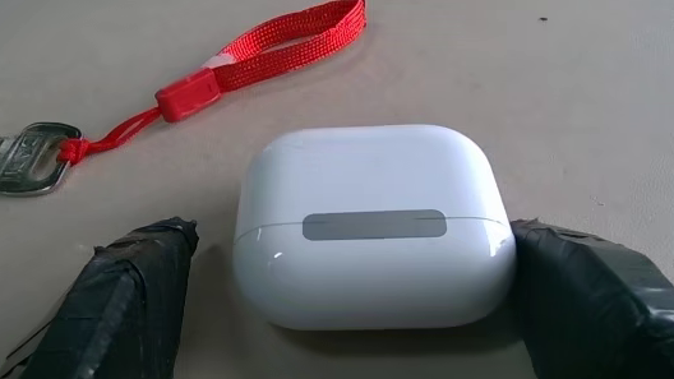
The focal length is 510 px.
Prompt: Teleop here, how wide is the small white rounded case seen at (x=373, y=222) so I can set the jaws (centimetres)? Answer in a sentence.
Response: The span of the small white rounded case seen at (x=373, y=222) from edge to edge is 4.8 cm.

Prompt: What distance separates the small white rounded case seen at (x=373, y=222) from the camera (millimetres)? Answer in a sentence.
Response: The small white rounded case seen at (x=373, y=222) sits 86 mm from the camera.

